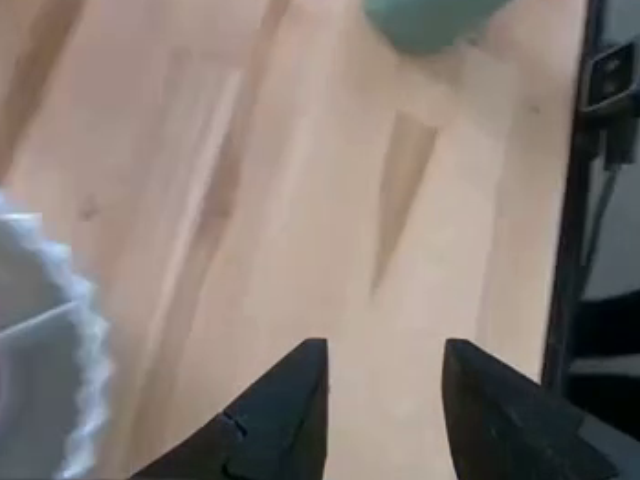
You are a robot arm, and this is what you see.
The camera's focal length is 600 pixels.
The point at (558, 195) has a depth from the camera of 404 mm.
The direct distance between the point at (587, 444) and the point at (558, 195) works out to 369 mm.
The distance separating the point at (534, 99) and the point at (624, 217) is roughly 1388 mm.
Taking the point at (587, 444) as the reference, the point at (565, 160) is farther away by 349 mm.
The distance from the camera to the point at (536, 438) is 68 mm.
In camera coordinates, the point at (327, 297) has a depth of 328 mm.
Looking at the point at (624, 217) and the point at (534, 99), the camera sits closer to the point at (534, 99).
